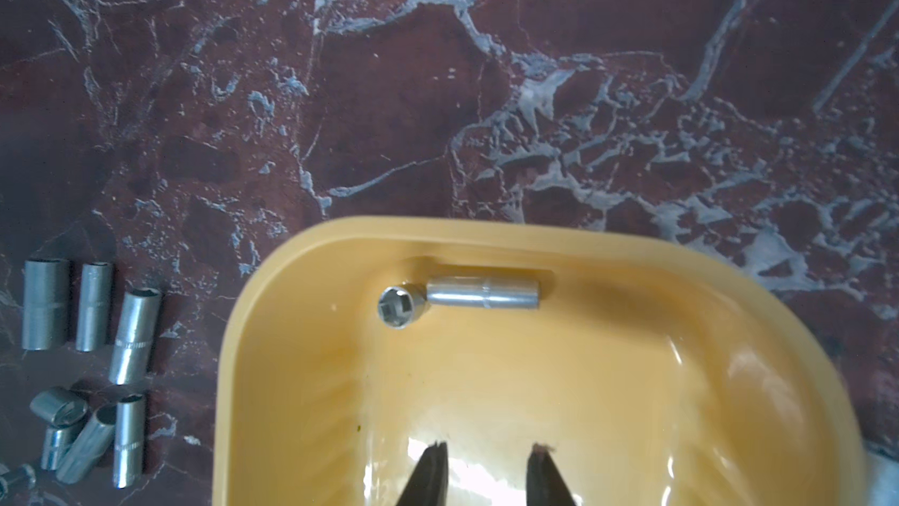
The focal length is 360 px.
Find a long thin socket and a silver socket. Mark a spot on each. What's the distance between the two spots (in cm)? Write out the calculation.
Long thin socket: pixel (94, 292), depth ≈ 19.9 cm
Silver socket: pixel (134, 340), depth ≈ 19.0 cm
Offset in the image plane ≈ 3.8 cm
Depth offset = 19.9 − 19.0 = 0.9 cm
Straight-line distance = √(offset in the image plane² + depth offset²) = √(3.8² + 0.9²) = 3.9 cm
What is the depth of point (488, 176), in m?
0.16
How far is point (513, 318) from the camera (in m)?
0.15
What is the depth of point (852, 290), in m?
0.13
